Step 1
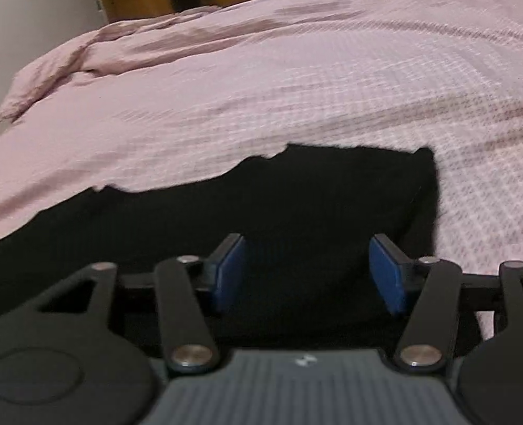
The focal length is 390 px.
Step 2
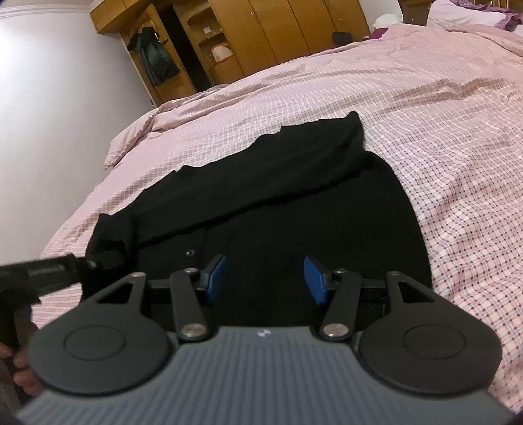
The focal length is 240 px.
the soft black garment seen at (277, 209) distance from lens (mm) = 265
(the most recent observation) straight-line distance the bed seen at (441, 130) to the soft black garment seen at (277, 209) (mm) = 249
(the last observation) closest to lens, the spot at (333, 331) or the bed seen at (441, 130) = spot at (333, 331)
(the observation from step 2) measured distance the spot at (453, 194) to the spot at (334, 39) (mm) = 2824
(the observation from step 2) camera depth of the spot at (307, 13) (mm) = 2088
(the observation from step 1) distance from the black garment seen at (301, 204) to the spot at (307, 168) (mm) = 49
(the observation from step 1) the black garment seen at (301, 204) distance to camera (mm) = 323
